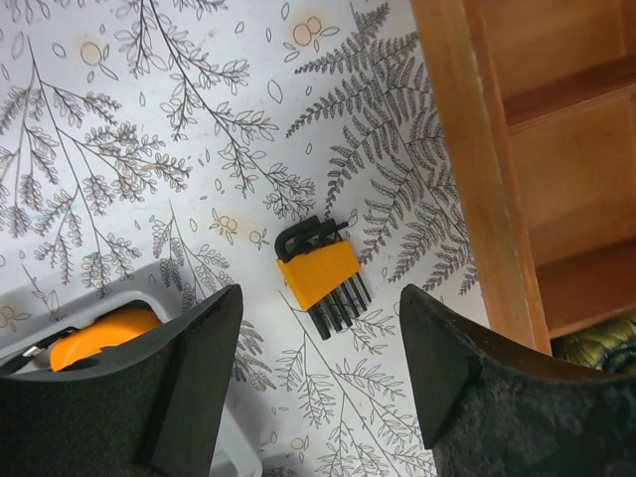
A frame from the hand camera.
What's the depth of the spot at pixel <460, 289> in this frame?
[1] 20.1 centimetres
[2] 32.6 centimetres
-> [1]
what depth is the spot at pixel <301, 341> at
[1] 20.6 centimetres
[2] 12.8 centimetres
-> [1]
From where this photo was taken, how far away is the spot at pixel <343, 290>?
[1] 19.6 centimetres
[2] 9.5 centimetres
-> [1]
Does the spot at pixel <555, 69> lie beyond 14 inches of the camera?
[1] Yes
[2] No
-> [2]
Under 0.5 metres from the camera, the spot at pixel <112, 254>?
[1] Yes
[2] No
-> [1]
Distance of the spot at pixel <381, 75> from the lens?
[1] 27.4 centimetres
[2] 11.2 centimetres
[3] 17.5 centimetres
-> [3]
